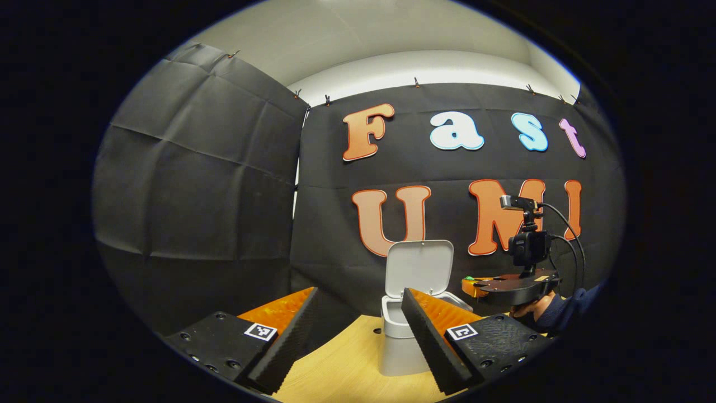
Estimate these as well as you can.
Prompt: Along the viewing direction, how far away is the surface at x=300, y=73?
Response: Maybe 77.6 inches.

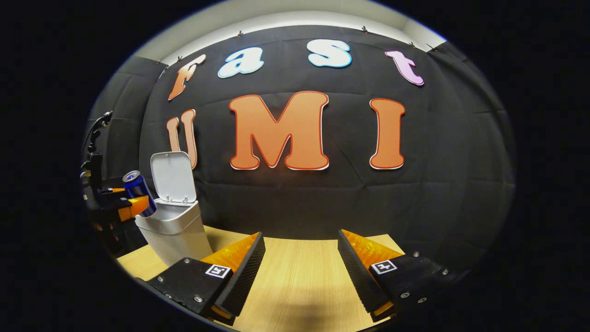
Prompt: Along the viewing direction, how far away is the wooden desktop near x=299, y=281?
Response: Maybe 13.6 inches.

